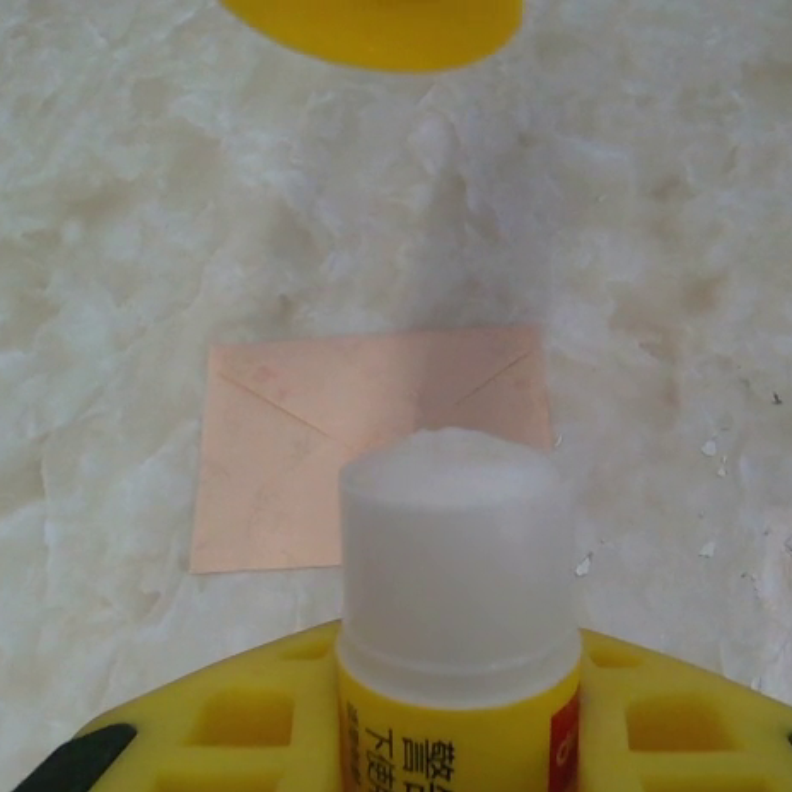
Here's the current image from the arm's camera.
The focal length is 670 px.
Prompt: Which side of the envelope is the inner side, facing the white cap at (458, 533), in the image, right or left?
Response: right

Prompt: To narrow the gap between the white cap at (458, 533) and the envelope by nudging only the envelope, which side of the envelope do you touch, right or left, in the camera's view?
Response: left

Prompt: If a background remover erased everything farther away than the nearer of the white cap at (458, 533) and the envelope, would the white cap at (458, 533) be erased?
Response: no

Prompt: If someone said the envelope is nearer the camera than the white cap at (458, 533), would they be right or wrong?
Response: wrong

